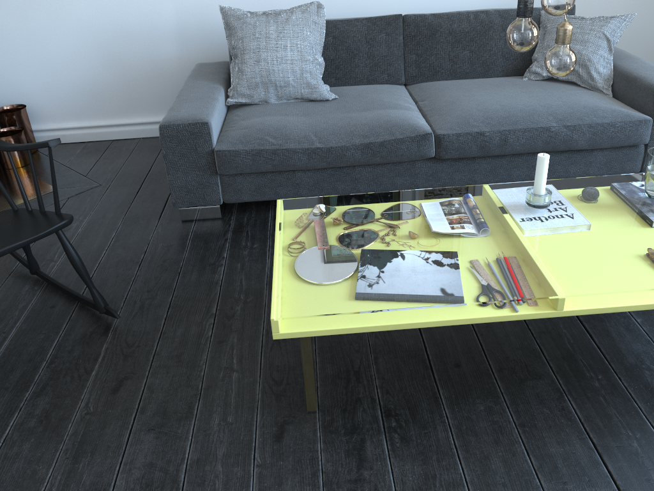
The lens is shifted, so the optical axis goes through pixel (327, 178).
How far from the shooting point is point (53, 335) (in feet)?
6.30

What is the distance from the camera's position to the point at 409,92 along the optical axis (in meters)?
3.01

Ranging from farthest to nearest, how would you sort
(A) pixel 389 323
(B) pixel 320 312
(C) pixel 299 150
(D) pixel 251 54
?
(B) pixel 320 312, (D) pixel 251 54, (C) pixel 299 150, (A) pixel 389 323

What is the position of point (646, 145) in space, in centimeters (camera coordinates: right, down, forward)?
(144, -15, 253)

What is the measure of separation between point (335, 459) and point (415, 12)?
2.61 m

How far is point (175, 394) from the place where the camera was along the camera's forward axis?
65.1 inches

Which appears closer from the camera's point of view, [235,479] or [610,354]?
[235,479]

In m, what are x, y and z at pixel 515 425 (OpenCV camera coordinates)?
(0.51, 0.66, 1.51)

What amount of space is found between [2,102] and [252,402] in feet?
9.13

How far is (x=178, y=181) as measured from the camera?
2472mm

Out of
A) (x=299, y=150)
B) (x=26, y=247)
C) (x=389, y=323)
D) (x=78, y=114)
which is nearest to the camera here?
(x=389, y=323)

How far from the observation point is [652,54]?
11.6 feet

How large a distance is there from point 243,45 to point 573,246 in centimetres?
984

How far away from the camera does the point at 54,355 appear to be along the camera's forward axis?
1833 millimetres

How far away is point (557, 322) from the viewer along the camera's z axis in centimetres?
184

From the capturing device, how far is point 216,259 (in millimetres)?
2281

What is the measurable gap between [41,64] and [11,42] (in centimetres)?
20

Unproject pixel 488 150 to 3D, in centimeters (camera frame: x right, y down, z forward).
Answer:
(70, -12, 245)

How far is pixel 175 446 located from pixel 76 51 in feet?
8.50

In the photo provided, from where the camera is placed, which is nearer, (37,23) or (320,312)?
(37,23)

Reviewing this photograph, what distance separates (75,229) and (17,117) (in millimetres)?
1156

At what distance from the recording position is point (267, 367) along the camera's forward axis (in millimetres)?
1731

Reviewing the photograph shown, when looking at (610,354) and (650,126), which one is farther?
(650,126)
